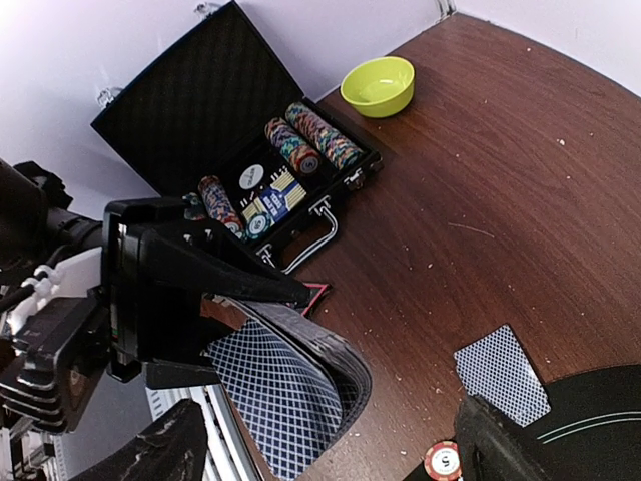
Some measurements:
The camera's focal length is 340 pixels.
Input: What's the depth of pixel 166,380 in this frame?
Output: 153 mm
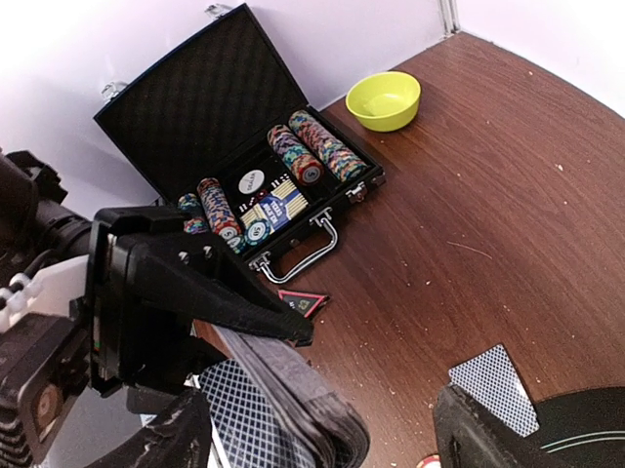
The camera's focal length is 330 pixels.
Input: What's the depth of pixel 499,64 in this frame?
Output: 471 mm
